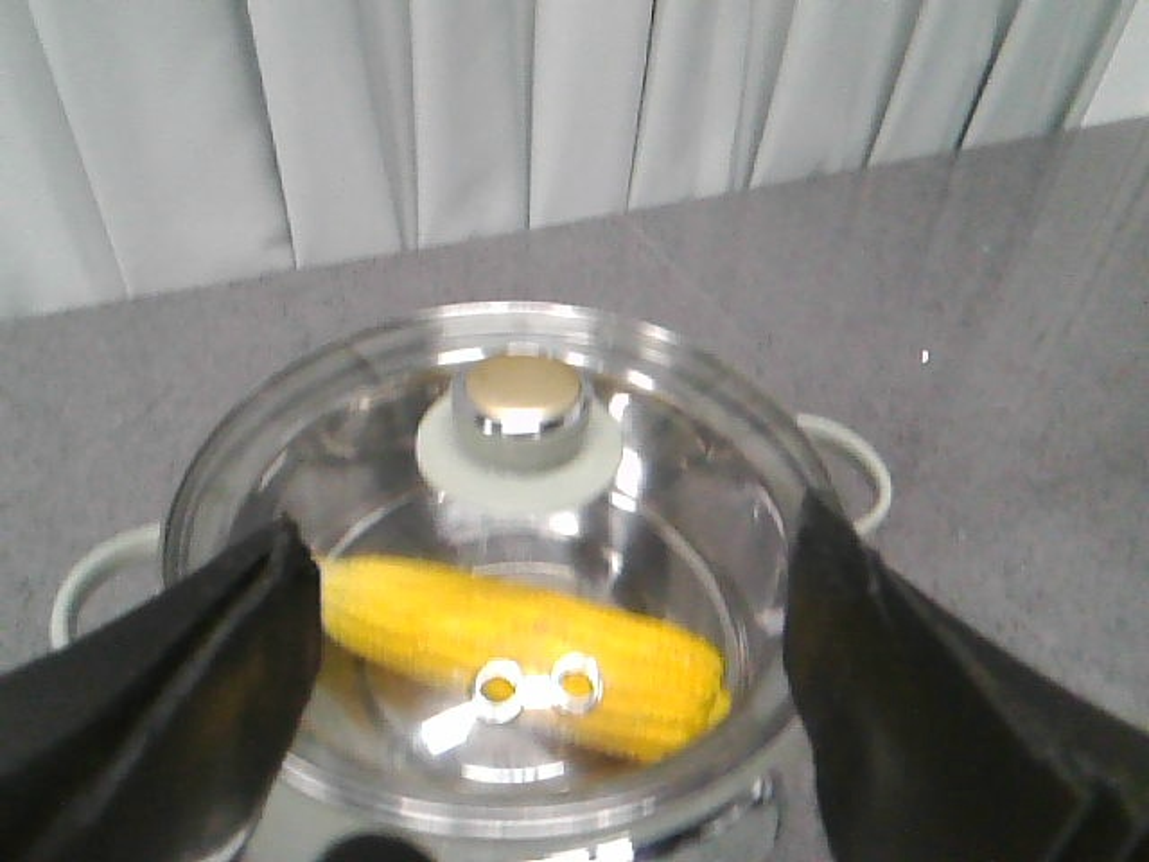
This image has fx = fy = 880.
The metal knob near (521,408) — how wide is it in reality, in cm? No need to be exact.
4 cm
